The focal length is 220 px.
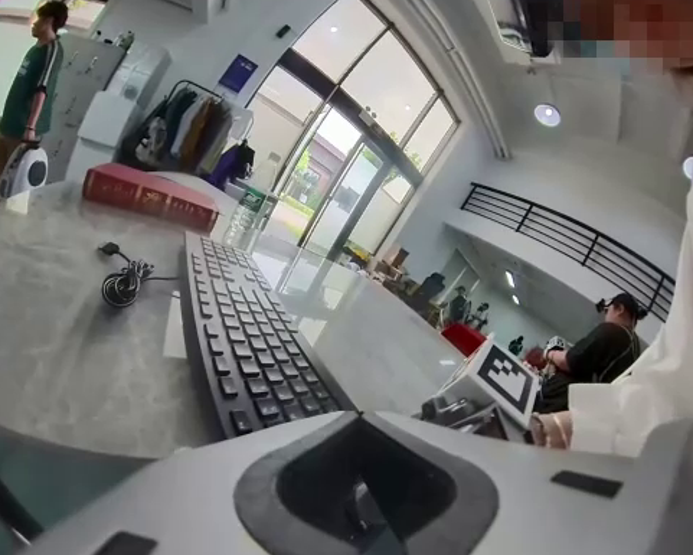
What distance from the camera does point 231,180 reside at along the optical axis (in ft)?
8.01

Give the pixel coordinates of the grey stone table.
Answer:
(7, 320)

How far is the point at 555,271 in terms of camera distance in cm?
311.9

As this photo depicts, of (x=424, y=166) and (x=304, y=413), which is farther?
(x=424, y=166)

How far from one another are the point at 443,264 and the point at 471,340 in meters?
4.94

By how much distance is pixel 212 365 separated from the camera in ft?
0.47

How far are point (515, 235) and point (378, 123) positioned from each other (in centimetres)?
349.2

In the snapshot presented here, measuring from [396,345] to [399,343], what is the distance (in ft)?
0.07

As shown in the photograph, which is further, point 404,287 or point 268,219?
point 404,287

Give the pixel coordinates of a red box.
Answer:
(151, 198)

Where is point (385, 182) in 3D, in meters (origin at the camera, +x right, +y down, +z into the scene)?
(0.771, -1.947, 4.285)

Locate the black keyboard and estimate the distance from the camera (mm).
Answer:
(247, 342), 187 mm

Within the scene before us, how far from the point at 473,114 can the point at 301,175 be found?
417.1cm

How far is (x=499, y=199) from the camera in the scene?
4392 millimetres

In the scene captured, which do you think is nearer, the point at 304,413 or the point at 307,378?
the point at 304,413

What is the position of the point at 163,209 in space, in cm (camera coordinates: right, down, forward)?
(-35.6, -14.1, 35.6)

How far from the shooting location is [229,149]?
228.0 cm

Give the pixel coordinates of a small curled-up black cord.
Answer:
(120,284)

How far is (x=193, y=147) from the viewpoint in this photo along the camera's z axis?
1982 mm

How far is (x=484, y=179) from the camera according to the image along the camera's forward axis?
4.78 m

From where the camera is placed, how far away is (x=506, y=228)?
159.11 inches
